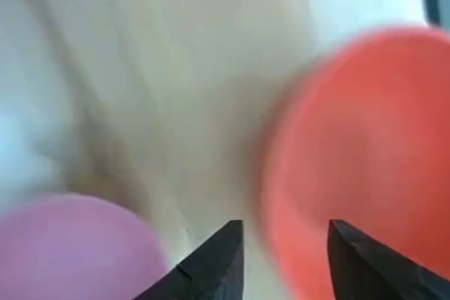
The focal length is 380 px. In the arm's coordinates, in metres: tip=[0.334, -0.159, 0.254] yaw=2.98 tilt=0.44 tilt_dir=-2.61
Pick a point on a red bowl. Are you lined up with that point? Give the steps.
Red bowl: pixel (387, 168)
Where the gripper would land: (208, 195)
Gap right in the image ≈ 0.117 m
Gap up in the image ≈ 0.015 m
Image right, in the arm's axes = (cos(yaw), sin(yaw)) = (cos(2.98), sin(2.98)) = (-0.987, 0.161)
Image up, in the arm's axes = (-sin(yaw), cos(yaw)) = (-0.161, -0.987)
Move = gap right × image right + gap up × image up = 0.117 × (-0.987, 0.161) + 0.015 × (-0.161, -0.987) = (-0.118, 0.004) m
Goal = tip + move = (0.334, -0.159) + (-0.118, 0.004) = (0.216, -0.155) m
Distance to move = √((-0.118)² + 0.004²) = 0.118 m
Lined up (within 0.02 m)? 0.118 ≥ 0.02, so no
